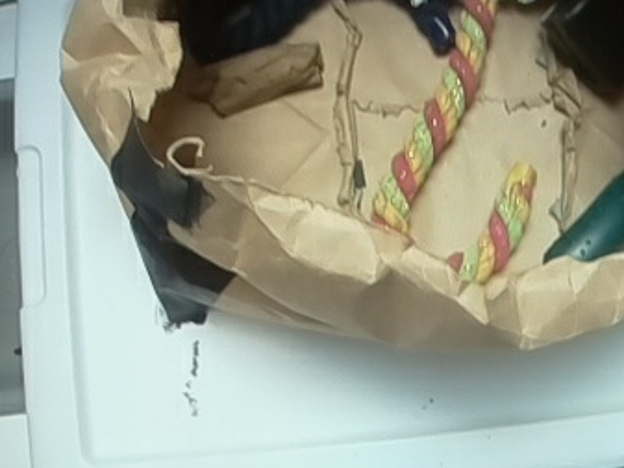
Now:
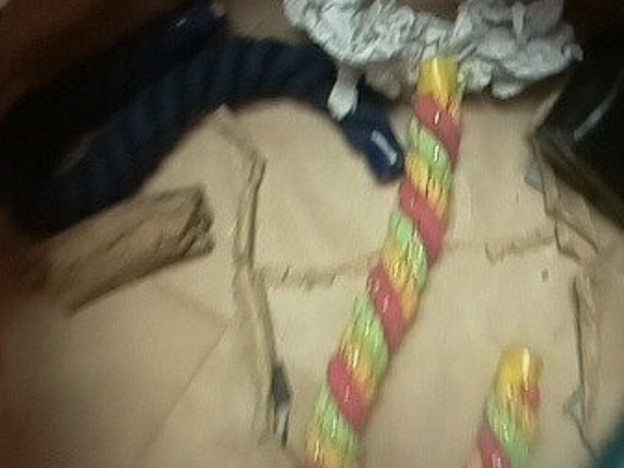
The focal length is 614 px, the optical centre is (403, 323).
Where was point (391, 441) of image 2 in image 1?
[428, 217]
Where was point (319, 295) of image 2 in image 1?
[390, 120]
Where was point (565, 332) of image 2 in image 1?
[554, 159]
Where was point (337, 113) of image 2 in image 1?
[414, 2]
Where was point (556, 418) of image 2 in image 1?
[543, 214]
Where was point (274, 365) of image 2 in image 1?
[357, 159]
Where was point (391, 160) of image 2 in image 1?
[446, 36]
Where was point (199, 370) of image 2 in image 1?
[304, 160]
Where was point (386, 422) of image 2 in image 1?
[426, 205]
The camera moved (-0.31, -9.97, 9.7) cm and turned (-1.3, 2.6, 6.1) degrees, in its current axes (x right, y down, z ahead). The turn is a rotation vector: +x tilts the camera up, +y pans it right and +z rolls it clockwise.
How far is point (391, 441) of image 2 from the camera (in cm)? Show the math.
In image 1: (428, 217)
Lens distortion: small
With the camera's turn undone = (428, 217) rotated by (1.3, -2.6, -6.1) degrees = (388, 202)
Parallax in y = 202 - 441 = -239 px
Pixels from centre = 202 - 323 = -121 px
Depth = (focal length * move down - pixels from centre * move ahead) / parallax = (614 * (-9.97) - (-121) * 9.7) / (-239) = (-6121.58 - (-1173.7)) / (-239) = -4947.88 / (-239) = 20.7 cm
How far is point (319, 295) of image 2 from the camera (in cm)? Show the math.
In image 1: (390, 120)
Lens distortion: small
With the camera's turn undone = (390, 120) rotated by (1.3, -2.6, -6.1) degrees = (339, 108)
Parallax in y = 108 - 295 = -187 px
Pixels from centre = 108 - 323 = -215 px
Depth = (focal length * move down - pixels from centre * move ahead) / parallax = (614 * (-9.97) - (-215) * 9.7) / (-187) = (-6121.58 - (-2085.5)) / (-187) = -4036.08 / (-187) = 21.6 cm
